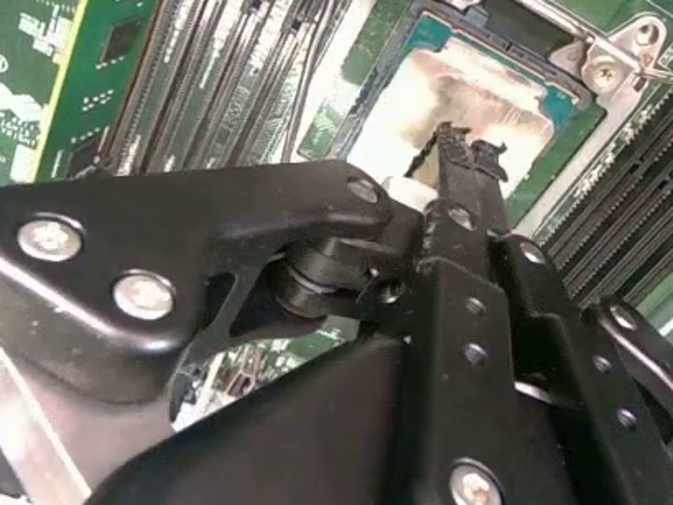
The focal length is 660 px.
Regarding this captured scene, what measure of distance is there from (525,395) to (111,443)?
0.053 metres

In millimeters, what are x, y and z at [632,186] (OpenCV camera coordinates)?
(82, -18, 172)

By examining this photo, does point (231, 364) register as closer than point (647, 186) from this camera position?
No

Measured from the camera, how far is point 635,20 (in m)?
0.145

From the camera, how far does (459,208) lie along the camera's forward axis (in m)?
0.126

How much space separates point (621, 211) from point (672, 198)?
0.047ft

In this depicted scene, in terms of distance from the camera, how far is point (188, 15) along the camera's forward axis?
0.157 m

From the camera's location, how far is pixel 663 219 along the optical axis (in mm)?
176

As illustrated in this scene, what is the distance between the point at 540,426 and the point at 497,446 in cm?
1.9

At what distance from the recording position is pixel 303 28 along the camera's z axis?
157 millimetres

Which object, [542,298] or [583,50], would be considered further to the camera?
[583,50]

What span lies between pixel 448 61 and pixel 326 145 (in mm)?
41

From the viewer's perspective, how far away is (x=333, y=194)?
107mm

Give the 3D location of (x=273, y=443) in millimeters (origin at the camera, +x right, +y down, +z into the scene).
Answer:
(-6, 18, 66)

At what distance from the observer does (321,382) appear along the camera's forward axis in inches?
2.98

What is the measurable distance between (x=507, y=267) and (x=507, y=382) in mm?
41

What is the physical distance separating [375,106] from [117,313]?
0.350 feet

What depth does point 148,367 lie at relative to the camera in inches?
2.71

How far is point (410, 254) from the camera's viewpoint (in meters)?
0.111

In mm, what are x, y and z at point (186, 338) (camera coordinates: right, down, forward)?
(-16, 9, 71)

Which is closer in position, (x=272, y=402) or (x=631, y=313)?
(x=272, y=402)

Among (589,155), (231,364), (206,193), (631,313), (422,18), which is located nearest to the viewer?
(206,193)

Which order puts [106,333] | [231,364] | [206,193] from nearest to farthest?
[106,333] → [206,193] → [231,364]
